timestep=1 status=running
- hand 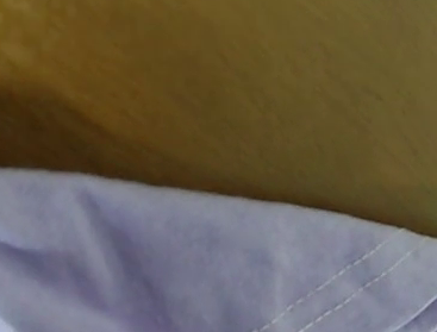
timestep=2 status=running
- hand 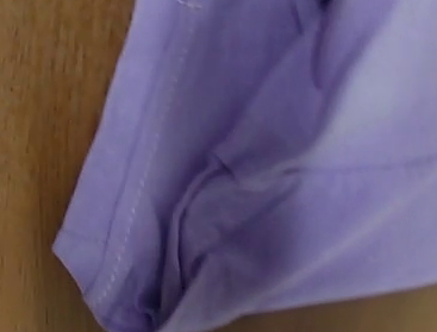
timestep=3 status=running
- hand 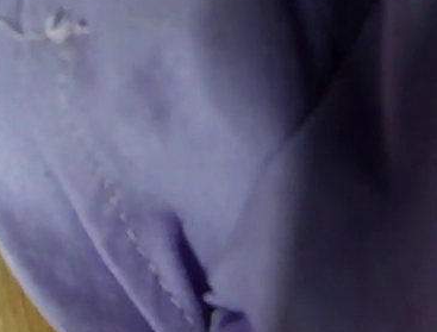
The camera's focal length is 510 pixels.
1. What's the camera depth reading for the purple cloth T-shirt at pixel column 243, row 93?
It's roughly 6.5 cm from the lens.
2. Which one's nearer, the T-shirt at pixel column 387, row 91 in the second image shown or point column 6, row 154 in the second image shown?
Point column 6, row 154 in the second image shown is in front.
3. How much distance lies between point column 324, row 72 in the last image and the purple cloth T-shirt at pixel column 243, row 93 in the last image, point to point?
1.2 cm
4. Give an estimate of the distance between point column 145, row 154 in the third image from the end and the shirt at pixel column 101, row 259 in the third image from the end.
2.4 cm
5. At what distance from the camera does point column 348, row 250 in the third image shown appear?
7.1 cm from the camera.
